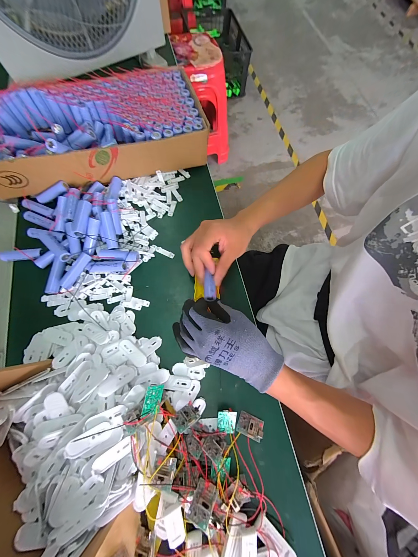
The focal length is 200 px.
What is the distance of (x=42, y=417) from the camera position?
0.232 meters

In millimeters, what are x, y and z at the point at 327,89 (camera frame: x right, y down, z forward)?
(983, -1572, 1663)

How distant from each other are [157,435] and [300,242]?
49.49 inches

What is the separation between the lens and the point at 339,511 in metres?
0.515

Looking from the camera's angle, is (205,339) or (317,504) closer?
(205,339)

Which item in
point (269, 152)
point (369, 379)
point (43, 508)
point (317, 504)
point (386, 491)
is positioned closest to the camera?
point (43, 508)

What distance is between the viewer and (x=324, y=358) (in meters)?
0.390

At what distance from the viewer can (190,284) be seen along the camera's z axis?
1.171 feet

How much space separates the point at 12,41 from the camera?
36.9 centimetres

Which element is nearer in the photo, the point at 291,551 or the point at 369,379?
the point at 291,551

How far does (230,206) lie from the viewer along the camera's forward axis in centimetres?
133.6

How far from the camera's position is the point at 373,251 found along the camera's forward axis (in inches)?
9.96

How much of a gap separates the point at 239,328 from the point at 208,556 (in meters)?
0.263

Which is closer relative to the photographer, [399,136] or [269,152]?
[399,136]

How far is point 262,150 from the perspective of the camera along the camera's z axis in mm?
1450

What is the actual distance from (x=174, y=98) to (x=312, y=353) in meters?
0.580

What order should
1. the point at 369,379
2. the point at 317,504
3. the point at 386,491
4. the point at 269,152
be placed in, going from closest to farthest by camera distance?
the point at 386,491 < the point at 369,379 < the point at 317,504 < the point at 269,152

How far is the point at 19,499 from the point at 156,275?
0.988 ft

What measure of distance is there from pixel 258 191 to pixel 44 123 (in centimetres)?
121.5

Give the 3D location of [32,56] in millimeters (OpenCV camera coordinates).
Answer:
(-348, -438, 395)

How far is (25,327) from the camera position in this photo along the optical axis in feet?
1.052

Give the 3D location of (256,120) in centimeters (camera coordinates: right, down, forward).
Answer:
(37.2, -123.3, 155.6)

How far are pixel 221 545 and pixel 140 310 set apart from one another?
0.307 metres
